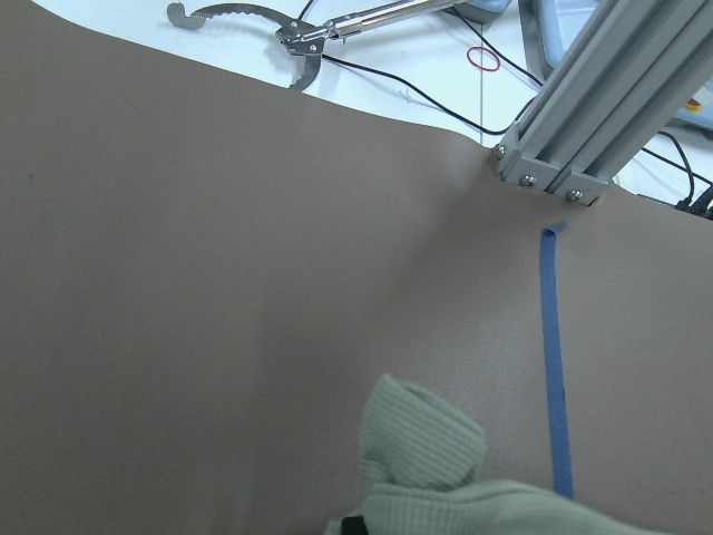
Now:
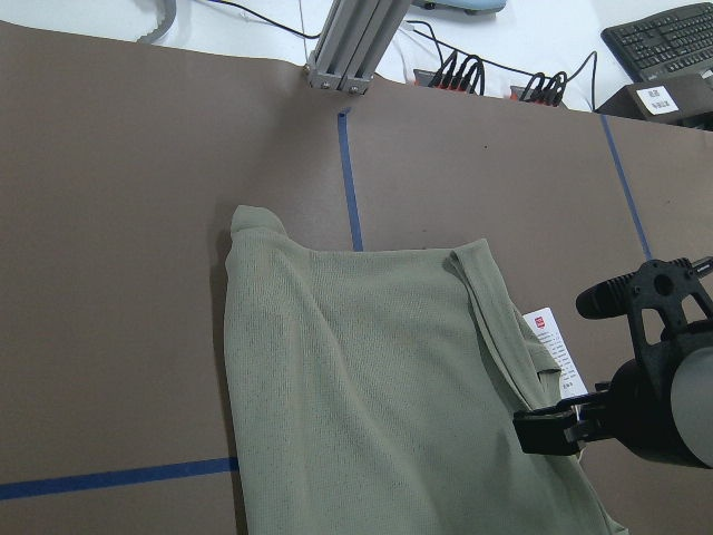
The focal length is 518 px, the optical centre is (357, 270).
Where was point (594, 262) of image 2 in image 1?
out of view
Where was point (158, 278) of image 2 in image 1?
[118, 503]
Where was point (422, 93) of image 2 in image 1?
[689, 222]
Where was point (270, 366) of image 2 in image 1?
out of view
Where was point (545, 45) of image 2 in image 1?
out of view
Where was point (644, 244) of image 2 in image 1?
out of view
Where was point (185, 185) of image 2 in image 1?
[243, 307]
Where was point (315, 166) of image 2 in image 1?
[493, 315]
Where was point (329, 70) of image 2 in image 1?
[541, 156]
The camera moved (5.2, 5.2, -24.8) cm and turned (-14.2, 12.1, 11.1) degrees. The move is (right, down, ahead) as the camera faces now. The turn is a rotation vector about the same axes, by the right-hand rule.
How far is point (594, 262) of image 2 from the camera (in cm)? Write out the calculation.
Match in image 1: out of view, so can't triangulate
Estimated depth ≈ 62.2 cm
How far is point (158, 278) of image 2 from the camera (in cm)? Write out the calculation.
Match in image 1: (118, 503)
Lens distortion: small
With the camera's turn undone = (118, 503) rotated by (14.2, -12.1, -11.1) degrees = (41, 431)
Shift in y = 431 − 278 = 153 px
Pixels from centre = 431 − 270 = 161 px
Depth = (focal length × move down − pixels from centre × move ahead) ÷ shift = (518 × 5.2 − 161 × (-24.8)) ÷ 153 = (2693.6 − (-3992.8)) ÷ 153 = 6686.4 ÷ 153 = 43.7 cm
